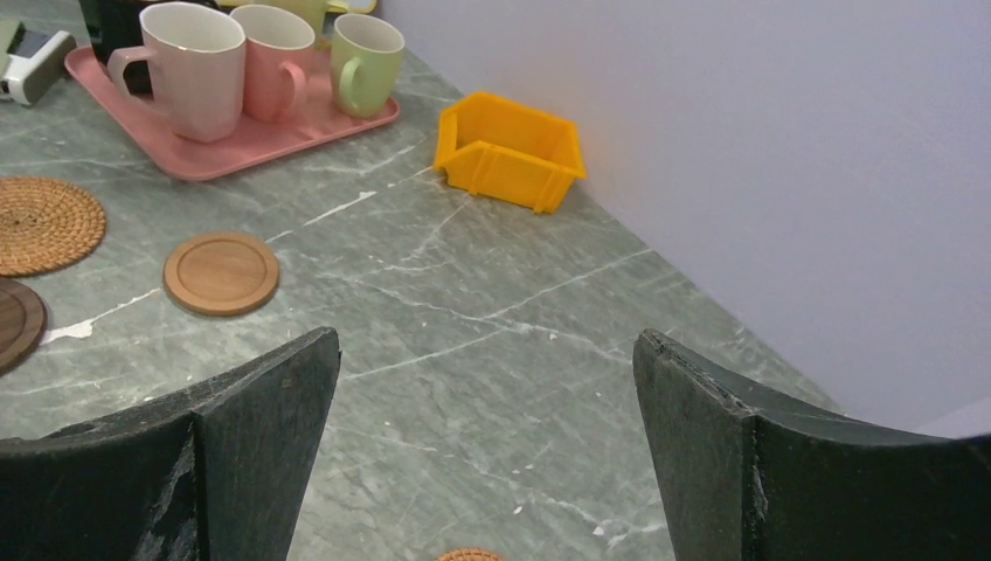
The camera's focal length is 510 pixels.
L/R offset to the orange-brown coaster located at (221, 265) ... 24.5 cm left.
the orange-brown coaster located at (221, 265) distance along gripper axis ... 21.2 cm.
